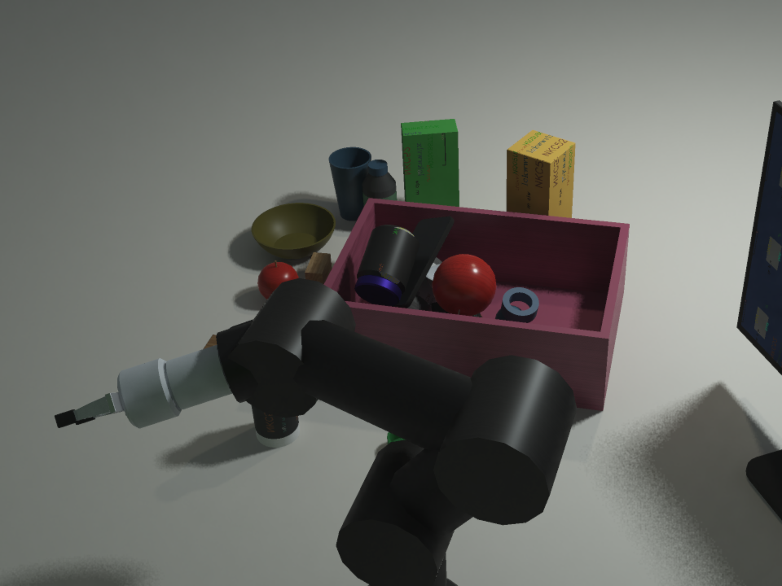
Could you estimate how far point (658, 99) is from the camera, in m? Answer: 2.15
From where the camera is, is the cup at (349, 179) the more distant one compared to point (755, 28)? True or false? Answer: False
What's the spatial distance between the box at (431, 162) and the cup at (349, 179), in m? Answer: 0.13
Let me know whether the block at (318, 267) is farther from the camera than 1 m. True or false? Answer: True
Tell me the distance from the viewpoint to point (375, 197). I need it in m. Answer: 1.79
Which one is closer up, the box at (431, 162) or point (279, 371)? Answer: point (279, 371)
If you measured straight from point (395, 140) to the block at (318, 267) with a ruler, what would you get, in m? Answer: 0.45
